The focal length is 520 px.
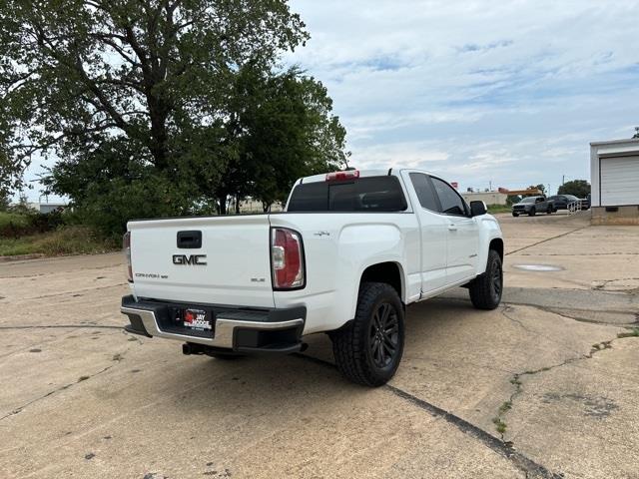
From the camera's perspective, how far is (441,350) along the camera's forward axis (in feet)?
17.5

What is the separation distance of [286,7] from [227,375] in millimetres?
21835

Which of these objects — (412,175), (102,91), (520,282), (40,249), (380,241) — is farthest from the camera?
(102,91)

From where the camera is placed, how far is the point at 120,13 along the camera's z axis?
19.3 meters

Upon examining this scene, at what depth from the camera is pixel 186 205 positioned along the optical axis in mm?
20406

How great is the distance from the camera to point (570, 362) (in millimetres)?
4852

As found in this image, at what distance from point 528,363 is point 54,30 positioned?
20837 millimetres

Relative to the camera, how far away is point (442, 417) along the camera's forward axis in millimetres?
3736

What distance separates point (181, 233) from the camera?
13.2ft

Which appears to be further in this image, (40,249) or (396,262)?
(40,249)

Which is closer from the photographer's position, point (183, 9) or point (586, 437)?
point (586, 437)

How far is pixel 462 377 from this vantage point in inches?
178

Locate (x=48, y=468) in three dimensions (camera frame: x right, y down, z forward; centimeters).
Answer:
(-171, 144, 328)

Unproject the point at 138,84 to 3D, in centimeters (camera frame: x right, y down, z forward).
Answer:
(-796, -682, 2289)

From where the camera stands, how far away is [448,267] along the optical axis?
5.72 metres

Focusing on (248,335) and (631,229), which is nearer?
(248,335)

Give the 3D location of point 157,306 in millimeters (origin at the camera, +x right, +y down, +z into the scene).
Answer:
(-1282, 533, 4117)

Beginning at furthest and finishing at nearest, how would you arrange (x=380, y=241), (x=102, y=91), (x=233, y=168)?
(x=233, y=168), (x=102, y=91), (x=380, y=241)

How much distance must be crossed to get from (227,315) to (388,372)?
1.56 m

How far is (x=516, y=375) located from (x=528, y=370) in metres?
0.20

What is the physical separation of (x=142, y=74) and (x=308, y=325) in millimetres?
22229

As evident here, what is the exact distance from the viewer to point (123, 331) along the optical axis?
6703 millimetres

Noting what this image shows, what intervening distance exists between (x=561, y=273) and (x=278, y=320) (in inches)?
346
